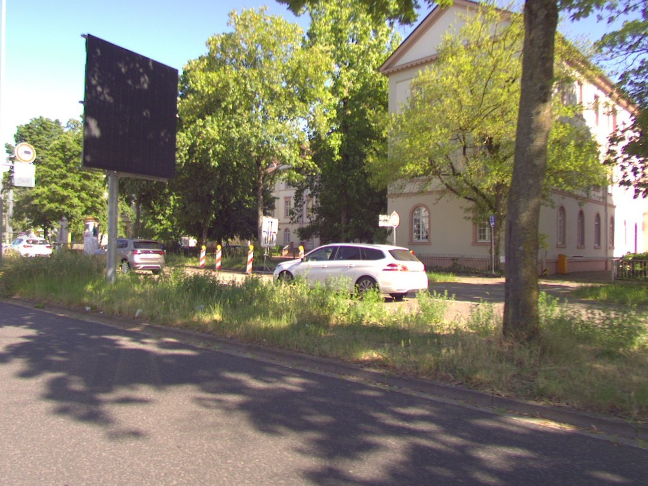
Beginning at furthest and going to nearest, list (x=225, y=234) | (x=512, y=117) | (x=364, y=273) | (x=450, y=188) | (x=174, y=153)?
(x=225, y=234)
(x=450, y=188)
(x=512, y=117)
(x=364, y=273)
(x=174, y=153)

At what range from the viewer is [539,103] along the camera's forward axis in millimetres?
5103

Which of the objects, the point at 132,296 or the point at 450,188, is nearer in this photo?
the point at 132,296

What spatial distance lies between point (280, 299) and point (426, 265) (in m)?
5.06

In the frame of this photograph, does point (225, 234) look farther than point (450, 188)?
Yes

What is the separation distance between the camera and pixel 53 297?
9.62 m

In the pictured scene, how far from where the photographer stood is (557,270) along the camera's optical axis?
28252mm

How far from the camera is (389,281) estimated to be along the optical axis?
1189cm

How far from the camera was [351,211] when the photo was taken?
3461 centimetres

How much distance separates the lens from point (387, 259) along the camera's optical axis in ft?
39.7

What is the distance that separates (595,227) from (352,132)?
17183 mm

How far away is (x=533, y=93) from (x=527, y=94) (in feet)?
0.33

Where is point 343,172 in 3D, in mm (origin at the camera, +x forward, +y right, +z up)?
(32820, 1291, 4677)

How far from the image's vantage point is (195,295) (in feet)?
25.7

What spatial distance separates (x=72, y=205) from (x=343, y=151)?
1171 inches

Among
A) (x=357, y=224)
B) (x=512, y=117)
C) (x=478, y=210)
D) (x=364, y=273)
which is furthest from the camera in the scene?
(x=357, y=224)

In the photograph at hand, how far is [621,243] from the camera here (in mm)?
38564

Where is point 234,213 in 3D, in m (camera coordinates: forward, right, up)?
(39.71, -7.54, 2.39)

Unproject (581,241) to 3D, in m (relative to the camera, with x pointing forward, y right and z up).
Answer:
(32.07, 16.09, 0.11)

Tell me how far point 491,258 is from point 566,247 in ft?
25.0

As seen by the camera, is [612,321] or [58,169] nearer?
[612,321]

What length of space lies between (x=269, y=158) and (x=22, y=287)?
68.3 feet

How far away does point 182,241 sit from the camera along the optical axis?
44.6 meters
